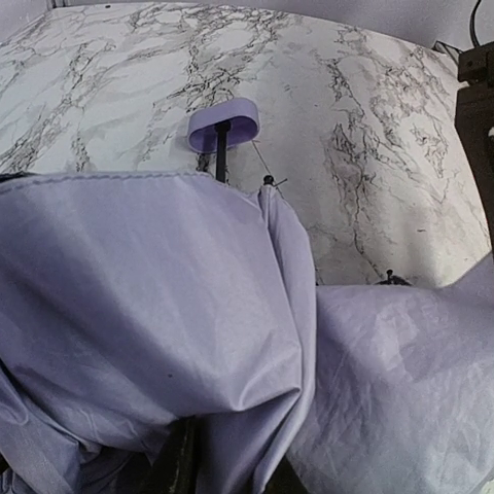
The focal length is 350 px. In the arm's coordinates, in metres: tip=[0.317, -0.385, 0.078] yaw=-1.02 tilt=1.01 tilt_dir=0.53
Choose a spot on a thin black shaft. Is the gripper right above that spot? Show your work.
Thin black shaft: at (222, 128)
Going straight down, the gripper lands at: (221, 434)
Error right in the picture ≈ 0.004 m
Error up in the picture ≈ 0.190 m
Picture right, in the arm's axes = (cos(yaw), sin(yaw)) = (cos(-1.02), sin(-1.02)) = (0.523, -0.852)
Picture up, in the arm's axes = (-sin(yaw), cos(yaw)) = (0.852, 0.523)
Move = error right × picture right + error up × picture up = 0.004 × (0.523, -0.852) + 0.190 × (0.852, 0.523) = (0.164, 0.096) m
Target = tip + move = (0.317, -0.385) + (0.164, 0.096) = (0.481, -0.289) m
Length of the move = √(0.164² + 0.096²) = 0.190 m
Lined up (within 0.02 m)? 0.190 ≥ 0.02, so no
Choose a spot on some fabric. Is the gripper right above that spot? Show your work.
Fabric: at (86, 309)
Going straight down, the gripper lands at: (221, 434)
Error right in the picture ≈ -0.029 m
Error up in the picture ≈ 0.020 m
Picture right, in the arm's axes = (cos(yaw), sin(yaw)) = (cos(-1.02), sin(-1.02)) = (0.523, -0.852)
Picture up, in the arm's axes = (-sin(yaw), cos(yaw)) = (0.852, 0.523)
Move = error right × picture right + error up × picture up = -0.029 × (0.523, -0.852) + 0.020 × (0.852, 0.523) = (0.002, 0.035) m
Target = tip + move = (0.317, -0.385) + (0.002, 0.035) = (0.319, -0.350) m
Length of the move = √(0.002² + 0.035²) = 0.035 m
Lined up (within 0.02 m)? 0.035 ≥ 0.02, so no
